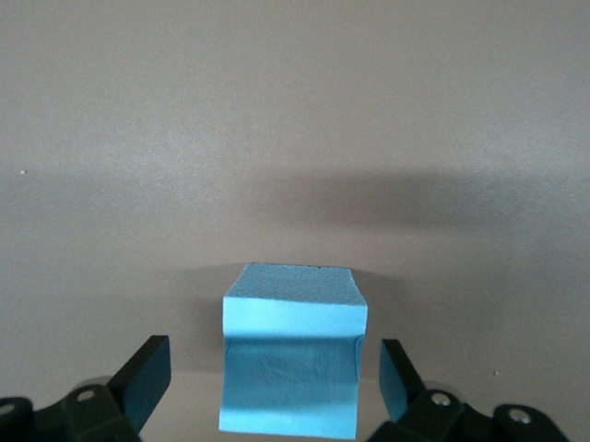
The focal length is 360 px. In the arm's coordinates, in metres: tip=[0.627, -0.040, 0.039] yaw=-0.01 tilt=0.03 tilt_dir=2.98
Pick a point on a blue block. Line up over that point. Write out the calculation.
Blue block: at (293, 318)
Going straight down, the gripper lands at: (275, 359)
Offset right in the picture: about 0.010 m
Offset up in the picture: about 0.025 m
Picture right, in the arm's axes = (cos(yaw), sin(yaw)) = (cos(-0.01), sin(-0.01)) = (1.000, -0.010)
Picture up, in the arm's axes = (-sin(yaw), cos(yaw)) = (0.010, 1.000)
Move = offset right * picture right + offset up * picture up = 0.010 * (1.000, -0.010) + 0.025 * (0.010, 1.000) = (0.010, 0.025) m
Target = tip + move = (0.627, -0.040) + (0.010, 0.025) = (0.637, -0.015) m
Distance to move = sqrt(0.010^2 + 0.025^2) = 0.027 m
Lined up before moving (within 0.02 m)? 0.027 >= 0.02, so no
